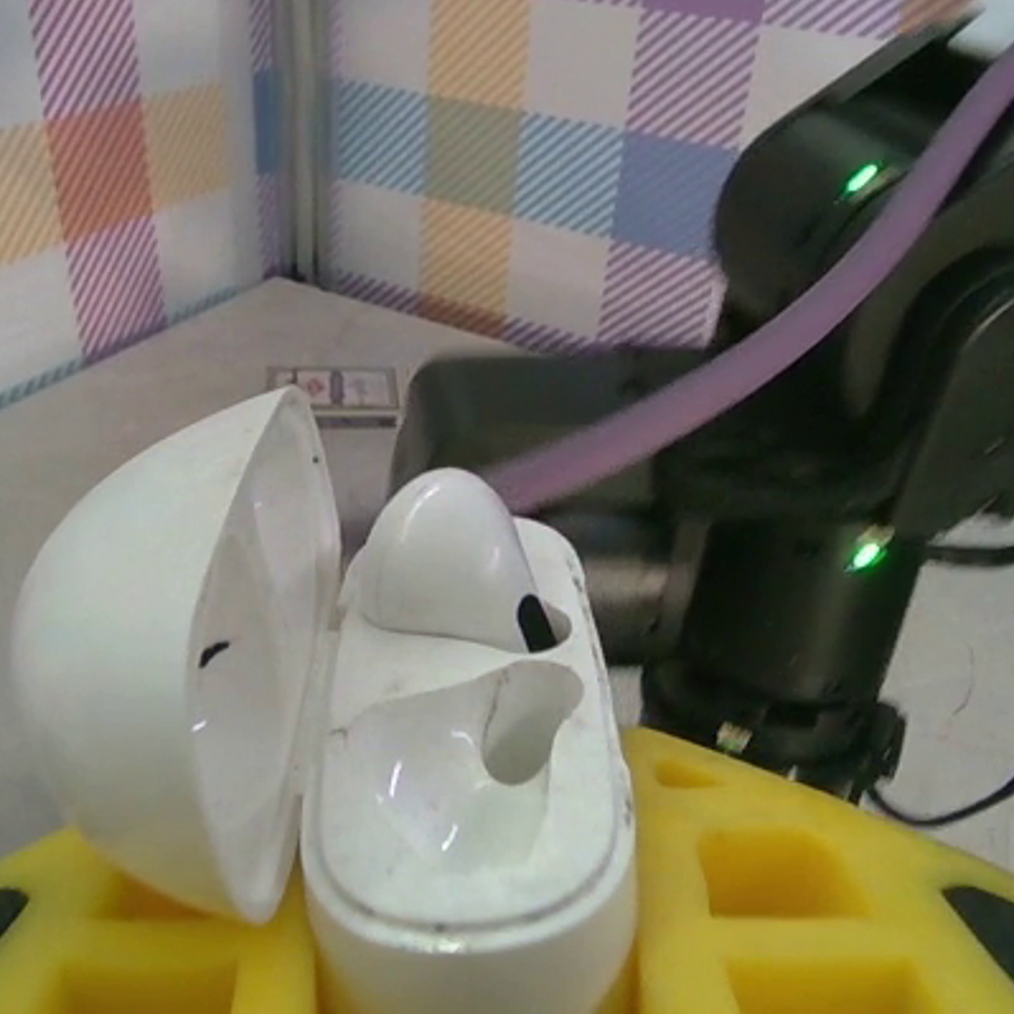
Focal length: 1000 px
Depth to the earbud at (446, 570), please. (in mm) 74 mm
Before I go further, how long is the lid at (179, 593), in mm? 30 mm
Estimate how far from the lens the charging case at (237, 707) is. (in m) 0.057 m
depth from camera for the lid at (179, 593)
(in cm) 5.4 cm
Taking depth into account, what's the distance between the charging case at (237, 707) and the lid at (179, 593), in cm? 0.8 cm
